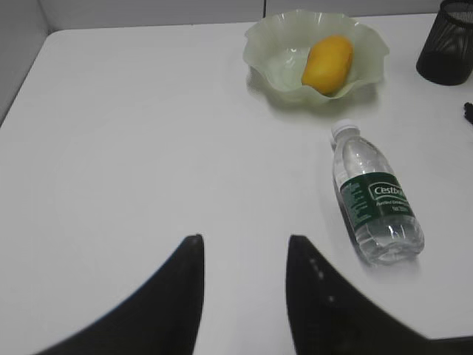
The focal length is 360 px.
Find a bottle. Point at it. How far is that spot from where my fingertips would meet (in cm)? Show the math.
Where the fingertips would meet: pixel (244, 271), depth ≈ 12.0 cm
Bottle: pixel (385, 225), depth ≈ 33.9 cm
Forward = object depth - fingertip depth = 33.9 - 12.0 = 21.9 cm
Right of the fingertips ≈ 13.5 cm
Down from the fingertips ≈ 2.1 cm
Distance = sqrt(forward^2 + right^2 + down^2) = sqrt(21.9^2 + 13.5^2 + 2.1^2) = 25.8 cm
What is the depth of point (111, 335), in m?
0.066
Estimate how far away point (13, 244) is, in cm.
38.2
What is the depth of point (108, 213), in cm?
40.6
